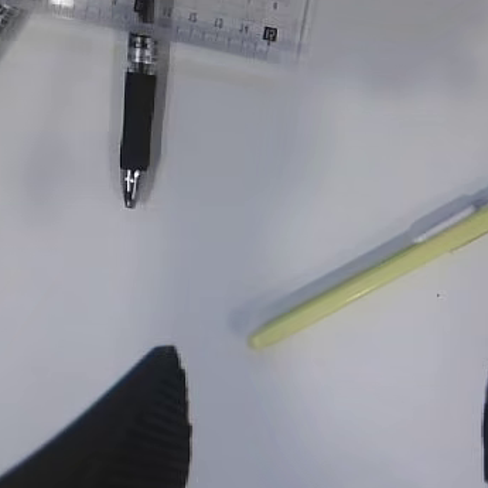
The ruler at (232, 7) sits 26.6 centimetres from the camera.
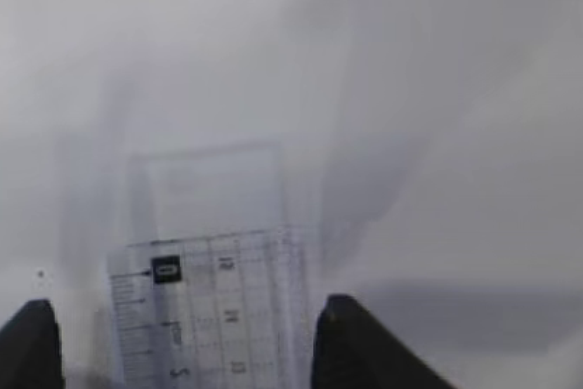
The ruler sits 13.8 centimetres from the camera.
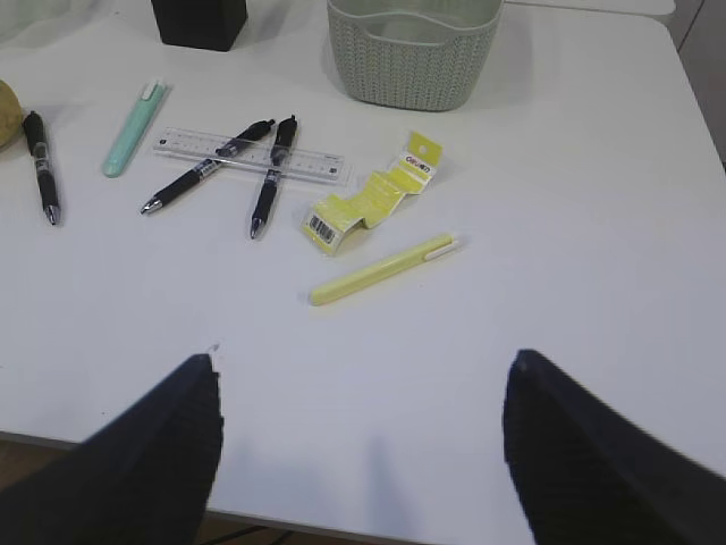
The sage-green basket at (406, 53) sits 47.5 centimetres from the camera.
